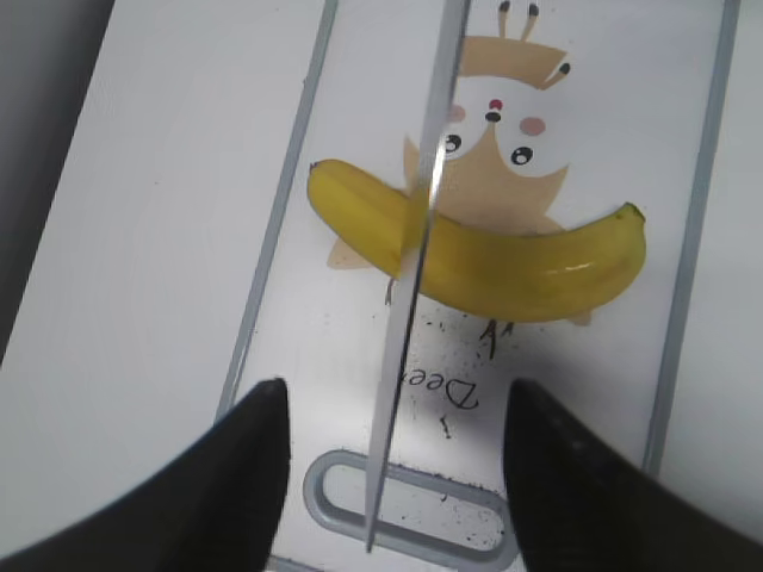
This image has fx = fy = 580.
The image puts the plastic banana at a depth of twenty-six centimetres.
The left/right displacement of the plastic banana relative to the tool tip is five centimetres right.
